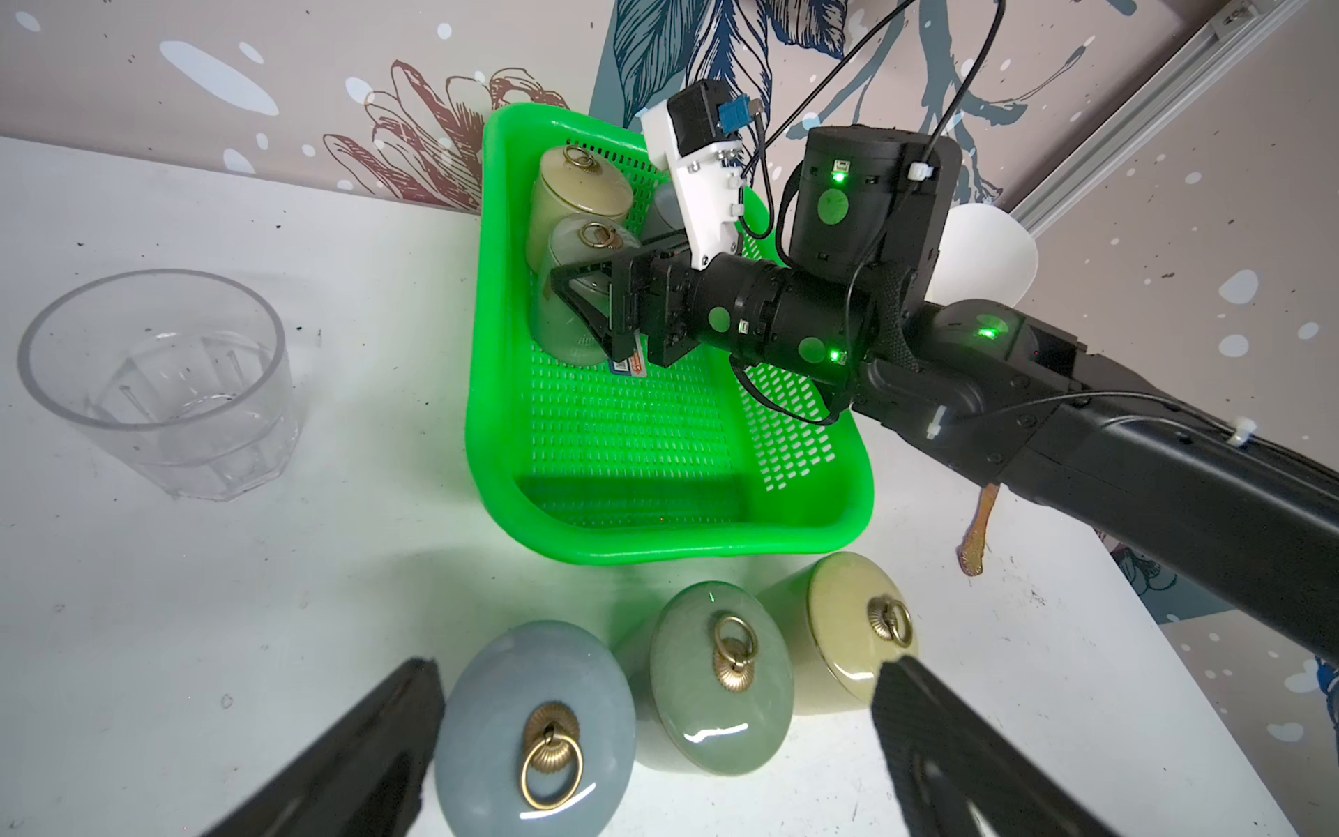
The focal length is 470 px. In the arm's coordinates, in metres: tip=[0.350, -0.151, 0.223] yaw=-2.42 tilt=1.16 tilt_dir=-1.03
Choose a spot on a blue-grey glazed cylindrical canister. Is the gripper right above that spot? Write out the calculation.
Blue-grey glazed cylindrical canister: pixel (537, 722)
Going straight down, the gripper lands at: (547, 730)
Offset right in the picture ~ -0.004 m
Offset up in the picture ~ 0.002 m
Picture right, in the arm's axes = (cos(yaw), sin(yaw)) = (cos(-2.42), sin(-2.42)) = (-0.751, -0.661)
Picture up, in the arm's axes = (-sin(yaw), cos(yaw)) = (0.661, -0.751)
Move = offset right * picture right + offset up * picture up = -0.004 * (-0.751, -0.661) + 0.002 * (0.661, -0.751) = (0.004, 0.001) m
New position = tip + move = (0.350, -0.151) + (0.004, 0.001) = (0.354, -0.150) m
Distance to move = sqrt(0.004**2 + 0.001**2) = 0.004 m
Lined up (within 0.02 m)? 0.004 < 0.02, so yes
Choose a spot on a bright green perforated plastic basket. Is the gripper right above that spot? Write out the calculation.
Bright green perforated plastic basket: pixel (621, 469)
Going straight down, the gripper lands at: (547, 730)
Offset right in the picture ~ 0.050 m
Offset up in the picture ~ 0.168 m
Picture right, in the arm's axes = (cos(yaw), sin(yaw)) = (cos(-2.42), sin(-2.42)) = (-0.751, -0.661)
Picture up, in the arm's axes = (-sin(yaw), cos(yaw)) = (0.661, -0.751)
Move = offset right * picture right + offset up * picture up = 0.050 * (-0.751, -0.661) + 0.168 * (0.661, -0.751) = (0.073, -0.159) m
New position = tip + move = (0.350, -0.151) + (0.073, -0.159) = (0.423, -0.310) m
Distance to move = sqrt(0.073**2 + (-0.159)**2) = 0.175 m
Lined up (within 0.02 m)? 0.175 >= 0.02, so no
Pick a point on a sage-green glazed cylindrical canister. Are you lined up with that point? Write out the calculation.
Sage-green glazed cylindrical canister: pixel (704, 660)
Going straight down, the gripper lands at: (547, 730)
Offset right in the picture ~ 0.070 m
Offset up in the picture ~ 0.029 m
Picture right, in the arm's axes = (cos(yaw), sin(yaw)) = (cos(-2.42), sin(-2.42)) = (-0.751, -0.661)
Picture up, in the arm's axes = (-sin(yaw), cos(yaw)) = (0.661, -0.751)
Move = offset right * picture right + offset up * picture up = 0.070 * (-0.751, -0.661) + 0.029 * (0.661, -0.751) = (-0.033, -0.068) m
New position = tip + move = (0.350, -0.151) + (-0.033, -0.068) = (0.317, -0.219) m
Distance to move = sqrt((-0.033)**2 + (-0.068)**2) = 0.076 m
Lined up (within 0.02 m)? 0.076 >= 0.02, so no
